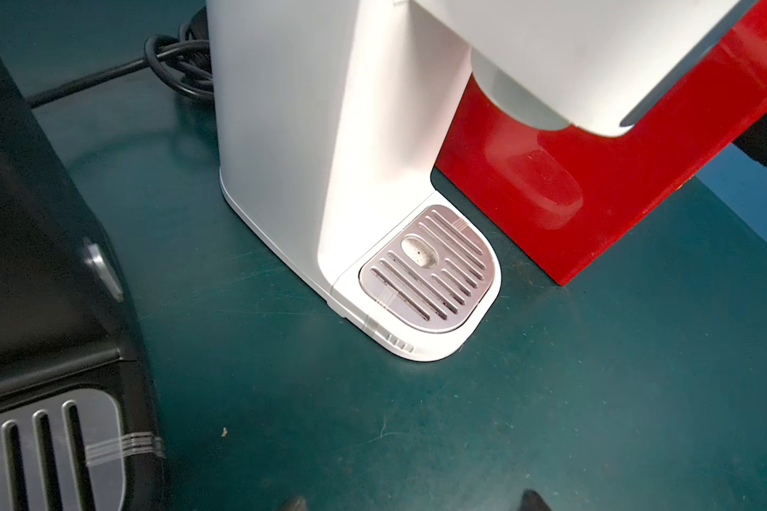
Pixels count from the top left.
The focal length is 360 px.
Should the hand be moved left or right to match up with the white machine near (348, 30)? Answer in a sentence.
In this image, the white machine near (348, 30) sits on the gripper's left.

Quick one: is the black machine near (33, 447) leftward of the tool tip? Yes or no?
Yes

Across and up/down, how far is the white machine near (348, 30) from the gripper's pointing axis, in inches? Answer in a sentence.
In the gripper frame, pointing the fingers straight at the white machine near (348, 30) calls for a shift of 0.9 inches left and 4.0 inches up.

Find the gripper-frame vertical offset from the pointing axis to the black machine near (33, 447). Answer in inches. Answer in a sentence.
The up/down move of the end effector in its own frame that lines it up with the black machine near (33, 447) is 1.1 inches down.

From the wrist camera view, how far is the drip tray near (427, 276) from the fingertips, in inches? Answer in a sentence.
Measured from the fingertips, the drip tray near (427, 276) is 5.6 inches away.

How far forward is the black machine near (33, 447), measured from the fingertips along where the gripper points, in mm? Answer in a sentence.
In the pointing direction, the distance still to close between the jaws and the black machine near (33, 447) is 32 millimetres.

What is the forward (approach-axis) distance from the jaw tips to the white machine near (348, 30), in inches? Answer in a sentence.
The approach depth from the fingertips to the white machine near (348, 30) is about 3.2 inches.

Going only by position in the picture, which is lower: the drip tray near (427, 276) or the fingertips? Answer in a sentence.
In the picture, the fingertips appear lower than the drip tray near (427, 276).

